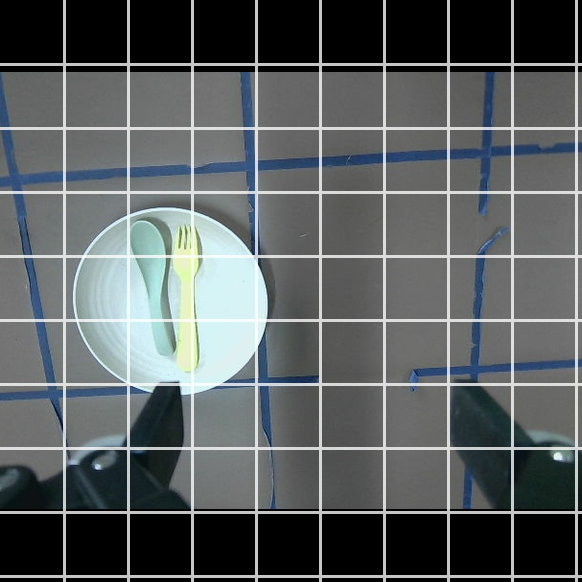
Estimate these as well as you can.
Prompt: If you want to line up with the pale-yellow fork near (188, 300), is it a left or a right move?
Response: left

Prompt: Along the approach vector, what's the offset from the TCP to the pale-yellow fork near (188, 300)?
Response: about 312 mm

